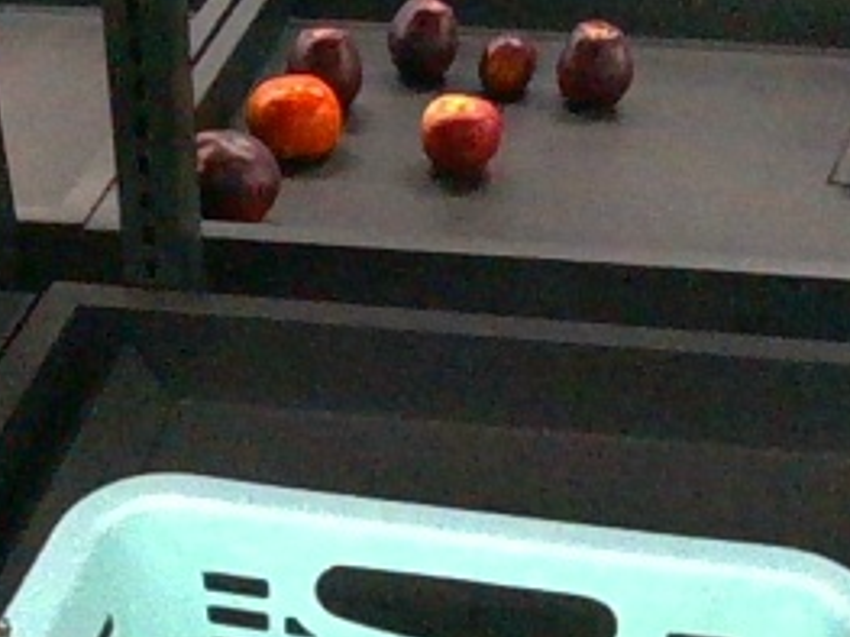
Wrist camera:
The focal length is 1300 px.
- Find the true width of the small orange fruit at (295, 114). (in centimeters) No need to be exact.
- 9 centimeters
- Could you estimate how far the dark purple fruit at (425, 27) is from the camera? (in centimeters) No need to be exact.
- 138 centimeters
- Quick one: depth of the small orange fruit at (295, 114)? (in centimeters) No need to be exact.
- 118 centimeters
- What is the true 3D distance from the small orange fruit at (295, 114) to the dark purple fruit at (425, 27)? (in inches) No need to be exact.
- 11 inches
